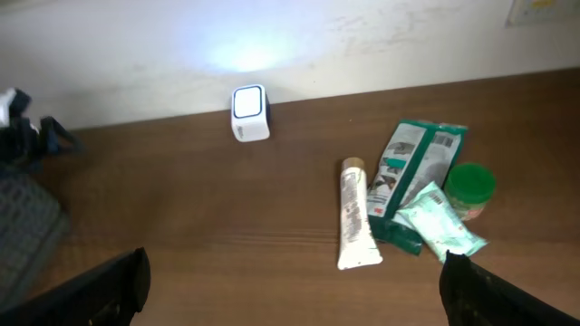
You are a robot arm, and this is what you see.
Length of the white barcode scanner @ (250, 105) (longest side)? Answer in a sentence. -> At its longest, the white barcode scanner @ (250, 105) measures roughly 14.0 centimetres.
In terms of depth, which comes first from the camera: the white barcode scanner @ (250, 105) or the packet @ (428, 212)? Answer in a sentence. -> Of the packet @ (428, 212) and the white barcode scanner @ (250, 105), the one nearer the lens is the packet.
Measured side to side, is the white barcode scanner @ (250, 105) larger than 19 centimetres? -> No.
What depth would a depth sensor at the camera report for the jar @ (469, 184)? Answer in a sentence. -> The jar @ (469, 184) has a depth from the camera of 45.9 centimetres.
